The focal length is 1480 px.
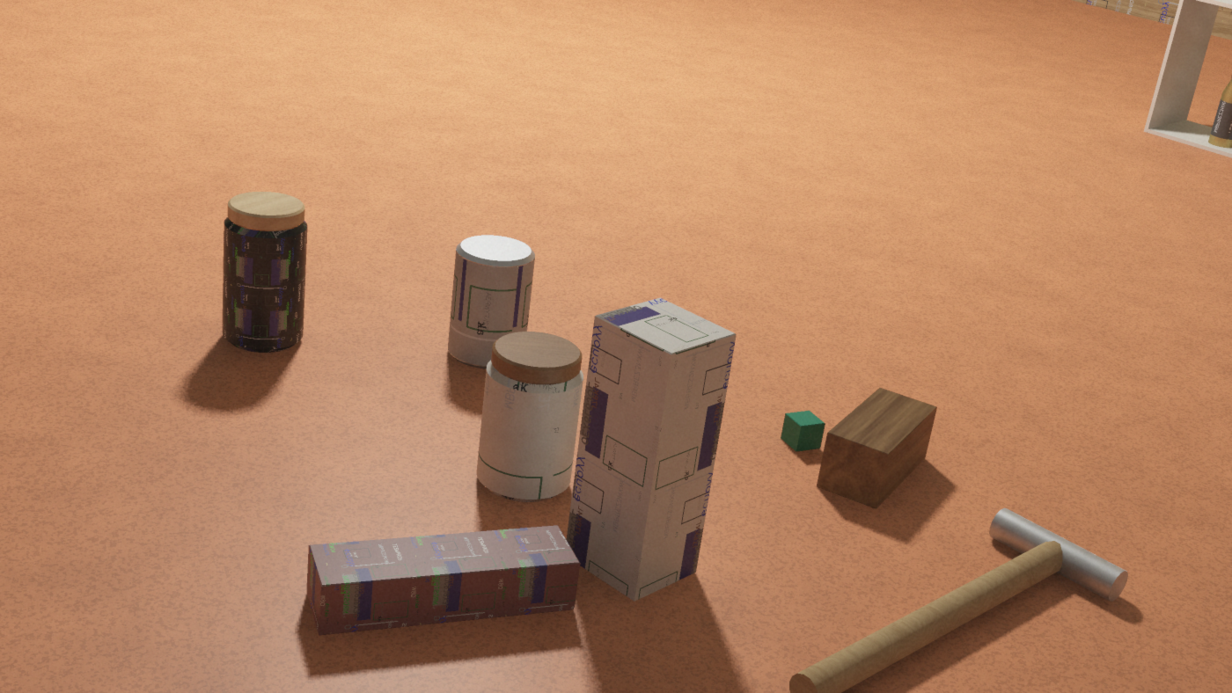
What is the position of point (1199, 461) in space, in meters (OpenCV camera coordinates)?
(0.553, 0.109, 1.406)

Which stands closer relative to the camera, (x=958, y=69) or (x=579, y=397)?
(x=579, y=397)

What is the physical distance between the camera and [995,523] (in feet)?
3.956

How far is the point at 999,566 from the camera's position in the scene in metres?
1.133

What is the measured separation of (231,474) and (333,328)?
0.301m

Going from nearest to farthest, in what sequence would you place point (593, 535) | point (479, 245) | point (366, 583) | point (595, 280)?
point (366, 583) < point (593, 535) < point (479, 245) < point (595, 280)

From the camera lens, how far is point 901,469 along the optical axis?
1.274 meters

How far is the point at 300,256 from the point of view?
4.434 feet

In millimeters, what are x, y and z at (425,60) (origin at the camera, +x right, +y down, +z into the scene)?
(-317, -476, 2464)

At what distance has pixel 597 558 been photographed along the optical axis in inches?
42.83

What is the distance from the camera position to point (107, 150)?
1.842 m

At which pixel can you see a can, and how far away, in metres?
[488,295], 1.364 metres

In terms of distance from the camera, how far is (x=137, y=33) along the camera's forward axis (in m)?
2.390

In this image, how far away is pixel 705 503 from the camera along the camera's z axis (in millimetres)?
1089

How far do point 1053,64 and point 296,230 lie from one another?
217.9 centimetres

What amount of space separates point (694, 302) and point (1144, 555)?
0.570m

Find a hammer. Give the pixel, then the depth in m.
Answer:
(966, 602), 1.081 m

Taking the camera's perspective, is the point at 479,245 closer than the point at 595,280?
Yes

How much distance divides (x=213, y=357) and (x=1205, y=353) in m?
1.078
